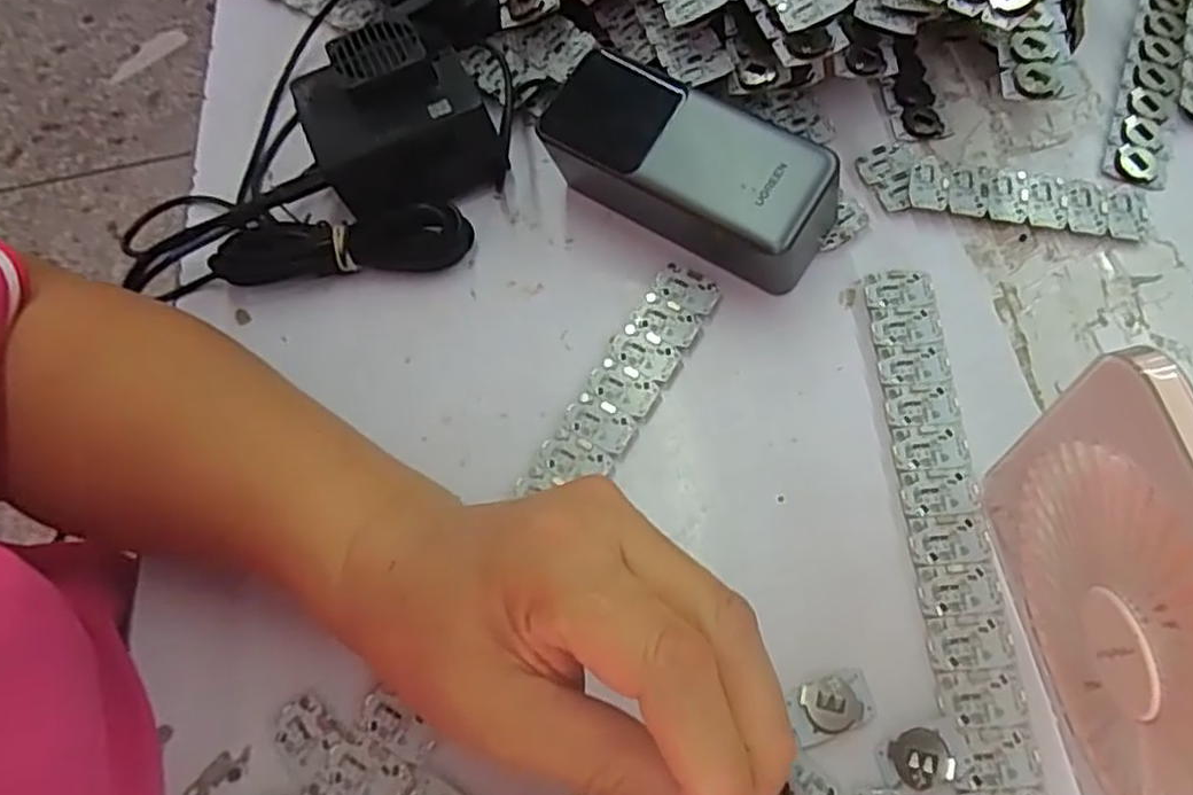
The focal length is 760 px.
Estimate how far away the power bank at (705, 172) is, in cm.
34.1
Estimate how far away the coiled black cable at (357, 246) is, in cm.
35.3
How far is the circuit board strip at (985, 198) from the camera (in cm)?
35.8
